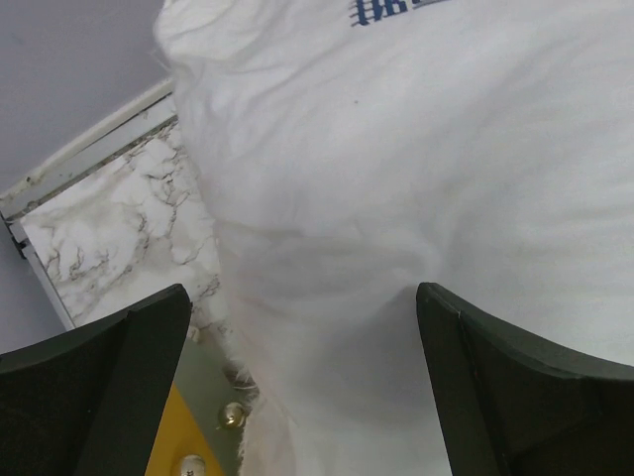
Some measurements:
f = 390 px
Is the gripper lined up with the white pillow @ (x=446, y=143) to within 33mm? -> No
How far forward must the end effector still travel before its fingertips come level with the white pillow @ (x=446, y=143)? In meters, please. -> The white pillow @ (x=446, y=143): 0.05m.
